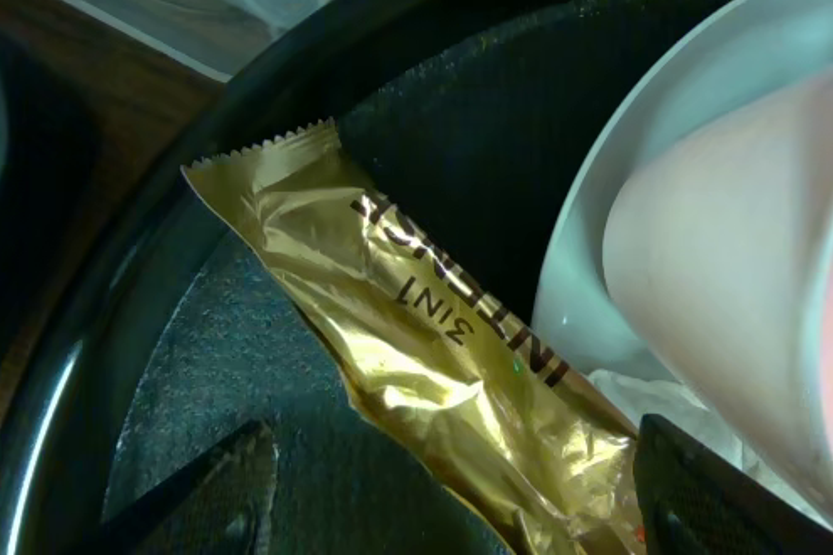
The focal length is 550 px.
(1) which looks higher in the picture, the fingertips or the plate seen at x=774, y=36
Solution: the plate seen at x=774, y=36
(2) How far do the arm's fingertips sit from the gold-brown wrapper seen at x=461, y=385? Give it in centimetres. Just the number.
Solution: 1.6
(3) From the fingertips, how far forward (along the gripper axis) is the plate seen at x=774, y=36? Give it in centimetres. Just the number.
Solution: 7.5
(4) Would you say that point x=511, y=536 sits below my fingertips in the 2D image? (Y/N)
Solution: Y
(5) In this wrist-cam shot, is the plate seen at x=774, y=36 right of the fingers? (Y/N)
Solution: Y
